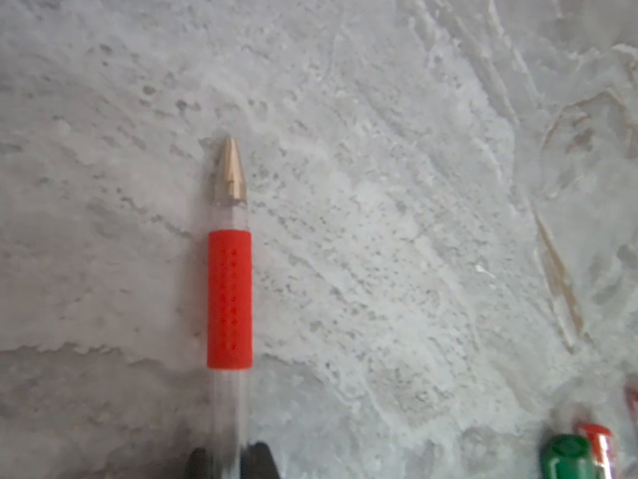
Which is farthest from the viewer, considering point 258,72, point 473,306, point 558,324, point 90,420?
point 558,324

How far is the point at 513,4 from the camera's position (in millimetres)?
152

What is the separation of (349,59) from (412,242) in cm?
5.4

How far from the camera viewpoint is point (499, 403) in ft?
0.496

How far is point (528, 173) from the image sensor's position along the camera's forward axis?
157mm

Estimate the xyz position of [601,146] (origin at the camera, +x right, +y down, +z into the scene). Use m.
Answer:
(0.104, -0.033, 0.179)

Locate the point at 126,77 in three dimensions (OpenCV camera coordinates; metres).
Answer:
(-0.044, -0.035, 0.083)

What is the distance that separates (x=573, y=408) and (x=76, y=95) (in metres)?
0.196

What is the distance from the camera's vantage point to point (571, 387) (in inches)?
6.76

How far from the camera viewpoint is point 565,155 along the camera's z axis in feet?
0.549

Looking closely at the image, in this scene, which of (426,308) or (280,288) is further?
(426,308)

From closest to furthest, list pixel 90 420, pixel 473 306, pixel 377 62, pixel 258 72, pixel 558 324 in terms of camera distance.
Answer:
pixel 90 420 < pixel 258 72 < pixel 377 62 < pixel 473 306 < pixel 558 324

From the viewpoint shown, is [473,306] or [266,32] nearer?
[266,32]

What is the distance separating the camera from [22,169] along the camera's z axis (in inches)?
2.80

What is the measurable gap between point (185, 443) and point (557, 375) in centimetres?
14.0

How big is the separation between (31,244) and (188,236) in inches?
1.37

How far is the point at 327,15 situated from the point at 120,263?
0.276 ft

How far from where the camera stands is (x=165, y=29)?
8.8 cm

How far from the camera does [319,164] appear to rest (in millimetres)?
111

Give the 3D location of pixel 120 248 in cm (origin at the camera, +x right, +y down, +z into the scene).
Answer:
(-4.6, 0.2, 8.2)

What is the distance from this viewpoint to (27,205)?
7.2cm

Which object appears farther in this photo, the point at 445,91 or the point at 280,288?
the point at 445,91
